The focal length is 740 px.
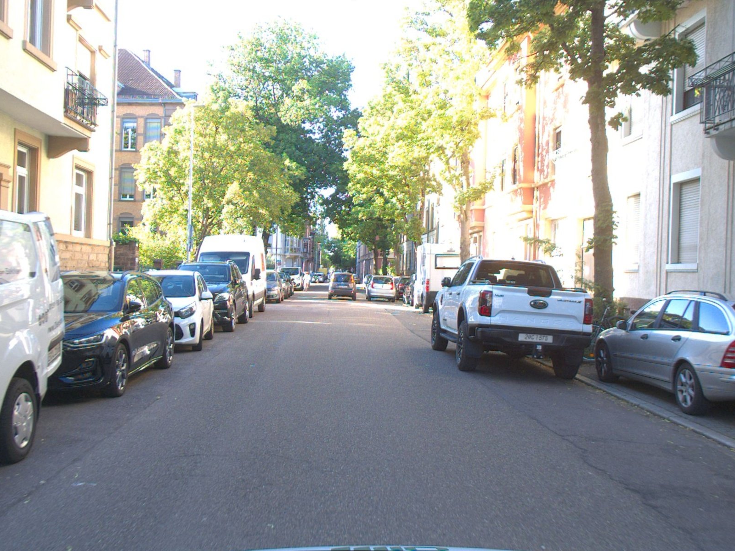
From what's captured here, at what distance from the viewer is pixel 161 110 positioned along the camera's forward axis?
65.2 m

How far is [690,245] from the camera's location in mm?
17392

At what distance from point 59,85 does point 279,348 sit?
23.3ft

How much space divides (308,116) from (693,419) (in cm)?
6472

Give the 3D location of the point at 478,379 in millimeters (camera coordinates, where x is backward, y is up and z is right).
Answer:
(-11132, -1472, 1660)

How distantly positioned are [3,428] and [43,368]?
0.81m

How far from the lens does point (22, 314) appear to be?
587 centimetres

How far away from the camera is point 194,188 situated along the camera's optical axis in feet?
130

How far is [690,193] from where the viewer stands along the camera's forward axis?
17460mm

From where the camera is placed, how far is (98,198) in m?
21.5

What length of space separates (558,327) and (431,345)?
16.4 ft

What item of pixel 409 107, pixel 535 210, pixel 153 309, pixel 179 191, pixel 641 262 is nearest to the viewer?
pixel 153 309

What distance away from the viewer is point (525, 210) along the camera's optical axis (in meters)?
29.9

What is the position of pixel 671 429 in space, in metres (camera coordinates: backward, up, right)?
(-8.06, -1.58, 3.27)

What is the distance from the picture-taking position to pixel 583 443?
7.09 m

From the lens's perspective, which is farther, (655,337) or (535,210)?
(535,210)

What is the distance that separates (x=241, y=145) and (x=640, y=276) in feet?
94.4

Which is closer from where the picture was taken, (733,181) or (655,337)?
(655,337)

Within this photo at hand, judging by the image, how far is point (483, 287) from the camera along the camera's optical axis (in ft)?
37.4

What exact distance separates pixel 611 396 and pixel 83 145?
13.4m

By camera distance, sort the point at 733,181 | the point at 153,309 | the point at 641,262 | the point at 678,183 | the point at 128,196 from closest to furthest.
1. the point at 153,309
2. the point at 733,181
3. the point at 678,183
4. the point at 641,262
5. the point at 128,196

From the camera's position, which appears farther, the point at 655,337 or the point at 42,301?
the point at 655,337

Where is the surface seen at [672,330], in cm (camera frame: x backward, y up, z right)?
(-970, -68, 395)
